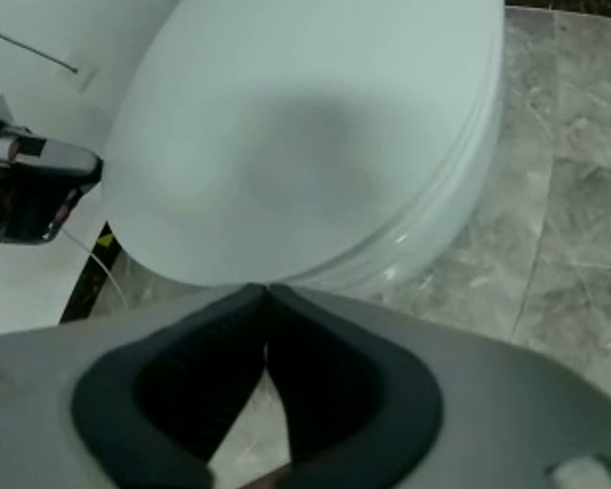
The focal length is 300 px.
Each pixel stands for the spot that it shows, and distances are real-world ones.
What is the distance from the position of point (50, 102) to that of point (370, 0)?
83.9cm

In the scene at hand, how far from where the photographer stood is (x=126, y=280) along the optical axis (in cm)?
88.4

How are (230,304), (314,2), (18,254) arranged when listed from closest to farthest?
(230,304)
(314,2)
(18,254)

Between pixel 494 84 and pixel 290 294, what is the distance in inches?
7.00

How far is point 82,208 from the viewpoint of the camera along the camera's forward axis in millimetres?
774

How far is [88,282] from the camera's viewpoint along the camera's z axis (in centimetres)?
87.1

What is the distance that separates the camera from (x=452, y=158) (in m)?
0.17

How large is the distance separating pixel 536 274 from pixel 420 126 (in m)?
0.46

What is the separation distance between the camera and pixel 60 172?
0.21 metres

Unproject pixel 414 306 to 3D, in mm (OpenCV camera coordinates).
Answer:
(185, 111, 538)

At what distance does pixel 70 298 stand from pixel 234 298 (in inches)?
40.51

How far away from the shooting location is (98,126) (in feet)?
2.33

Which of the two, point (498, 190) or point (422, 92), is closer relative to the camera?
point (422, 92)

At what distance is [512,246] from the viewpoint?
49.5 centimetres

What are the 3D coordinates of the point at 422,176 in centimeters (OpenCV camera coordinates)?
(6.8, -3.6, 17.0)

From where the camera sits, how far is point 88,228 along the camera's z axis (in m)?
0.81

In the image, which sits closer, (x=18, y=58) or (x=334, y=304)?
(x=334, y=304)
